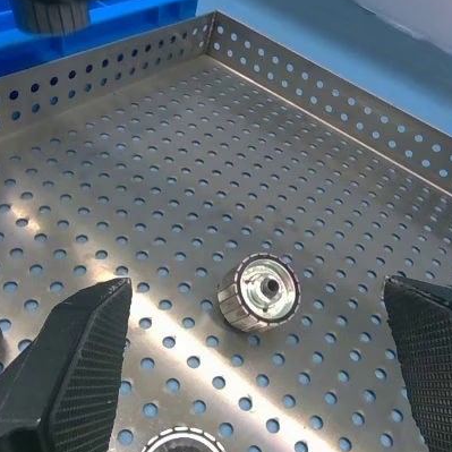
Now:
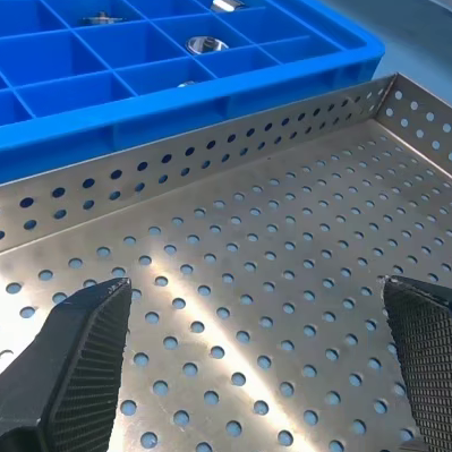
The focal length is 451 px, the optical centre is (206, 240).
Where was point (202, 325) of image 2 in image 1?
[67, 223]
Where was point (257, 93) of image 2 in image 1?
[89, 33]
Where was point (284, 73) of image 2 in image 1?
[111, 14]
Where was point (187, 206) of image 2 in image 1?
[43, 138]
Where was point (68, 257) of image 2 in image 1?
out of view
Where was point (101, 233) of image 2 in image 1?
out of view
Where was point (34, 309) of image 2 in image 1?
out of view
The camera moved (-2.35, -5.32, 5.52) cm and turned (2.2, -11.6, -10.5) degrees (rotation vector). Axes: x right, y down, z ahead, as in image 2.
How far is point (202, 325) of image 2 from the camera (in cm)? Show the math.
In image 1: (67, 223)
Lens distortion: small
Corrected for the turn = (67, 223) rotated by (-2.2, 11.6, 10.5) degrees = (166, 225)
Disparity in y = 225 - 325 = -100 px
Pixels from centre = 225 - 240 = -15 px
Depth = (focal length × move down - pixels from centre × move ahead) / disparity = (451 × (-5.32) - (-15) × 5.52) / (-100) = (-2399.32 - (-82.8)) / (-100) = -2316.52 / (-100) = 23.2 cm
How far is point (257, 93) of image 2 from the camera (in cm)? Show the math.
In image 1: (89, 33)
Lens distortion: small
Corrected for the turn = (89, 33) rotated by (-2.2, 11.6, 10.5) degrees = (220, 49)
Disparity in y = 49 - 93 = -44 px
Pixels from centre = 49 - 240 = -191 px
Depth = (focal length × move down - pixels from centre × move ahead) / disparity = (451 × (-5.32) - (-191) × 5.52) / (-44) = (-2399.32 - (-1054.32)) / (-44) = -1345 / (-44) = 30.6 cm
